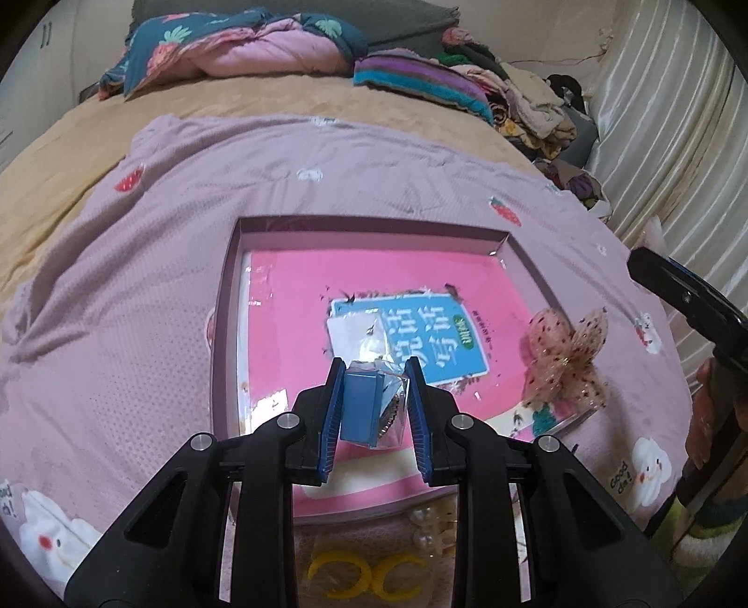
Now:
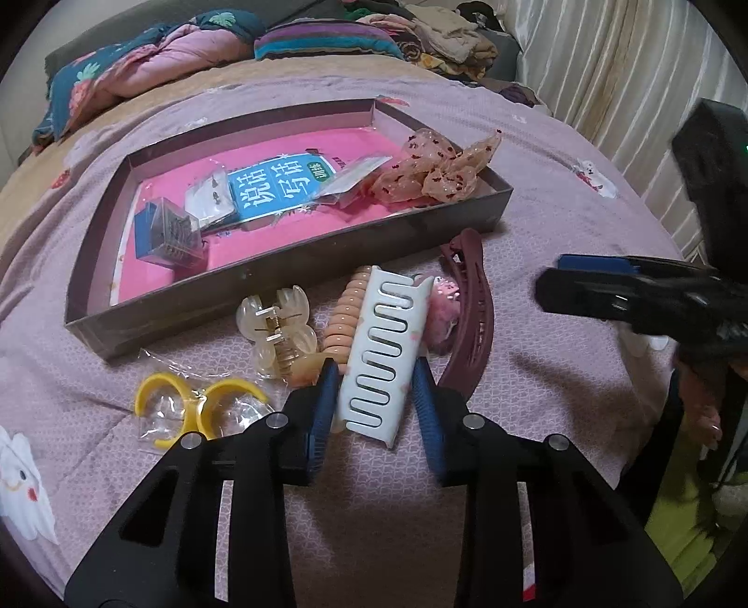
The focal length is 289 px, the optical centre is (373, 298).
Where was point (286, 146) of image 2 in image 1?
[423, 269]
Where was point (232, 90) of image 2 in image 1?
[342, 132]
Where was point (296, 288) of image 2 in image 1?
hidden
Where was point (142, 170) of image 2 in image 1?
[253, 240]
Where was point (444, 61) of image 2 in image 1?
[525, 133]
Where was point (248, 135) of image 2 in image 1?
[384, 240]
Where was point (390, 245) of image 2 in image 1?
hidden
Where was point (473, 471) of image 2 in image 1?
on the gripper
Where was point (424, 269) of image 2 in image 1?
hidden
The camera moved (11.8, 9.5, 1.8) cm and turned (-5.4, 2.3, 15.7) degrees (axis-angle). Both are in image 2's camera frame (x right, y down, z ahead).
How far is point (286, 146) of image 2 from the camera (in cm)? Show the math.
Match in image 1: (423, 269)
Lens distortion: too large to triangulate
Estimated depth ≈ 26.3 cm
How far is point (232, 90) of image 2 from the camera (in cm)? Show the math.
Match in image 1: (342, 132)
Lens distortion: too large to triangulate
Estimated depth ≈ 40.0 cm
